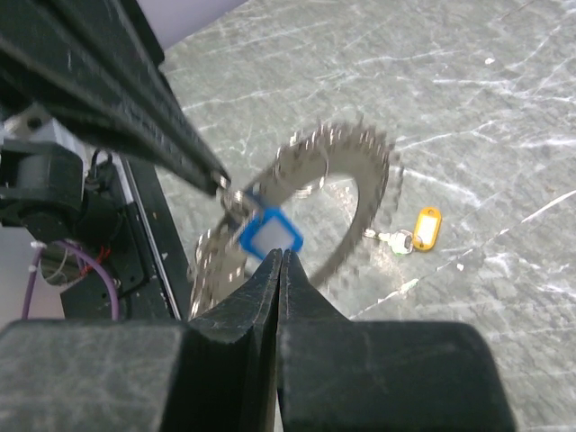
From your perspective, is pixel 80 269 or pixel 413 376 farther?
pixel 80 269

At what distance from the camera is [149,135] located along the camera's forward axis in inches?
4.97

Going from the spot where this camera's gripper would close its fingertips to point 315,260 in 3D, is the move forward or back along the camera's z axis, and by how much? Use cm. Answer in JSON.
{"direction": "forward", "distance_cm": 23.2}

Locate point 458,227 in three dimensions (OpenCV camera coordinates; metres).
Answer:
(0.167, 0.013, 0.359)

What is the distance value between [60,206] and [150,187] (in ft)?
0.455

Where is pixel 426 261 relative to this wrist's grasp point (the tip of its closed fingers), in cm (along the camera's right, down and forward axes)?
(13.7, 2.9, 20.5)

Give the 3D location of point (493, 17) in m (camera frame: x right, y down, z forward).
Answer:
(0.252, -0.249, 0.443)

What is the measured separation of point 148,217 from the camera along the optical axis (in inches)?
18.06

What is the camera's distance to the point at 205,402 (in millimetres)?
41

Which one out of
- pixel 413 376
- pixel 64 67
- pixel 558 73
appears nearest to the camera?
pixel 413 376

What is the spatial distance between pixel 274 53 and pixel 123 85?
1.419 ft

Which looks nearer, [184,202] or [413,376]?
[413,376]

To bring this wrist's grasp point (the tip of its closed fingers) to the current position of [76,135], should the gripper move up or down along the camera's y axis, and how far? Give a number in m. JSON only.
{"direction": "up", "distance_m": 0.054}

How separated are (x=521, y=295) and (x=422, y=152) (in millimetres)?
176

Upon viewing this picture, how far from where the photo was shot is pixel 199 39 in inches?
22.11

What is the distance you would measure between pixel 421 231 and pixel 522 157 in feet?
0.444

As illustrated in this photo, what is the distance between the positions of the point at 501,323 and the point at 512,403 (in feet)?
0.213

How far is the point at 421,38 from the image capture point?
458mm

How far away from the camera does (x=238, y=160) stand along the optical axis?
0.455 m

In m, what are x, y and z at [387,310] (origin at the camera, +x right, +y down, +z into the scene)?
(0.091, 0.095, 0.346)

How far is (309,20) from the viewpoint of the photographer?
51.9 centimetres

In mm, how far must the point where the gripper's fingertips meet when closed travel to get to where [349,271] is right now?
232

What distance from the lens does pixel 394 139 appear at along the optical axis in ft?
1.352

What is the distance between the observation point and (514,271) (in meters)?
0.331

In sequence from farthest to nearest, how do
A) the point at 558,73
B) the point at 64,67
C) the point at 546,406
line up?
the point at 558,73 > the point at 546,406 > the point at 64,67

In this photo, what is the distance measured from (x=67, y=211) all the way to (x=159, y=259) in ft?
0.384
